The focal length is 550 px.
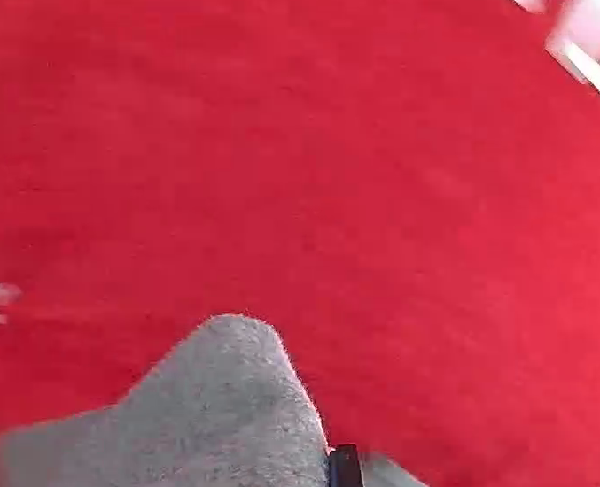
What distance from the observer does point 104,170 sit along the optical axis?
281 millimetres

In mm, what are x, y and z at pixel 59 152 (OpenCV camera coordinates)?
(-129, -52, 273)

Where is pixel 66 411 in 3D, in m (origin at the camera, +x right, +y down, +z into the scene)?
(-0.127, 0.087, 0.265)

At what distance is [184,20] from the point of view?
0.853 ft

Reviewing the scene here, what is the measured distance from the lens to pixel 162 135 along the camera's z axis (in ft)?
0.92

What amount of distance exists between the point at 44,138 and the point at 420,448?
1.070 feet

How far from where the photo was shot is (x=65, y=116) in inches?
10.47

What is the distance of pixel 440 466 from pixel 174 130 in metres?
0.31

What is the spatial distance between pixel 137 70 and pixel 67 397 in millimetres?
179

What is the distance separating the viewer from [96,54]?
25.8cm

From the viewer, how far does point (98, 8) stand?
0.25 metres

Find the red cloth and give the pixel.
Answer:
(229, 71)

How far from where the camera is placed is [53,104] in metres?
0.26

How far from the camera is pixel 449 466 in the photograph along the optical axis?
386 millimetres

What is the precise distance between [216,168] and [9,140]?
117 mm
